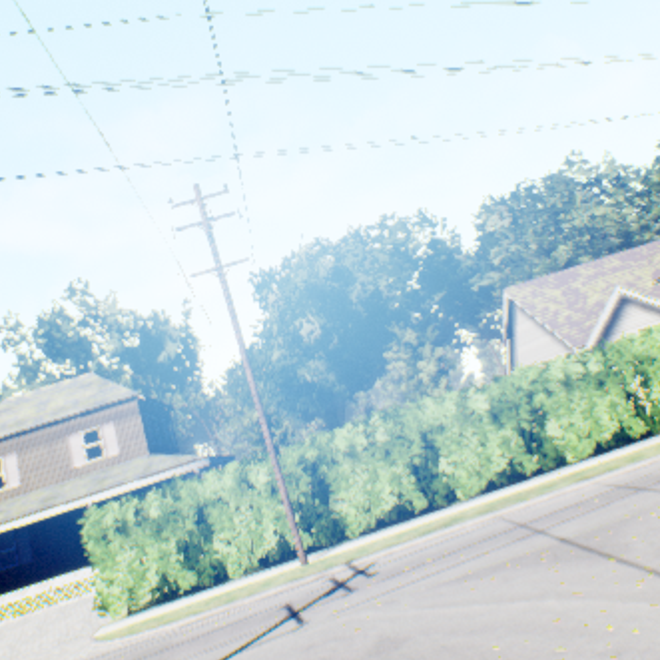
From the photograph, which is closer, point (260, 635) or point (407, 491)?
point (260, 635)

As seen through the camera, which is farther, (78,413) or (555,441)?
(78,413)

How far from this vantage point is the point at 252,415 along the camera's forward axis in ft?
198

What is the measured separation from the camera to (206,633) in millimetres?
15282

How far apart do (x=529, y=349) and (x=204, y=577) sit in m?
25.2

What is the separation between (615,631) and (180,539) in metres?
14.5

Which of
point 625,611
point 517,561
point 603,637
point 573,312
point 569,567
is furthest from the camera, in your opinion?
point 573,312

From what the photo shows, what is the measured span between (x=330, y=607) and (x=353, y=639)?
268 centimetres

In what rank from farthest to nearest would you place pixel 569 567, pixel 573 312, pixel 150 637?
pixel 573 312 > pixel 150 637 > pixel 569 567

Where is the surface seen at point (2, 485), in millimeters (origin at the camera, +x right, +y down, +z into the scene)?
(-17589, 8039, 34506)

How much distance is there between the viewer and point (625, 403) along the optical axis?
22240 mm

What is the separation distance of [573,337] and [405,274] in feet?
157

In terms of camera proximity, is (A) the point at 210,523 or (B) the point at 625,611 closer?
(B) the point at 625,611

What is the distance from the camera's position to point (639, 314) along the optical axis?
33.5 m

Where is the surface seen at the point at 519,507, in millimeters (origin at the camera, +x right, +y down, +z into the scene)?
(4690, 4293, 17995)

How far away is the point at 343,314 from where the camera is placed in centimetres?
7282

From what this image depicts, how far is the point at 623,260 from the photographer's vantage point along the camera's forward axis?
38700 mm

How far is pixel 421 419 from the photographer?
21.8 metres

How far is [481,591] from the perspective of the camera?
38.9 feet

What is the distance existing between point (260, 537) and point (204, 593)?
2.15 m

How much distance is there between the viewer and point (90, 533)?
20345mm

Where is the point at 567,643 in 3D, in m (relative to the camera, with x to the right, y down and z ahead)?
(2.73, 3.57, 8.71)

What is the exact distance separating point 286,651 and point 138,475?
64.8 ft
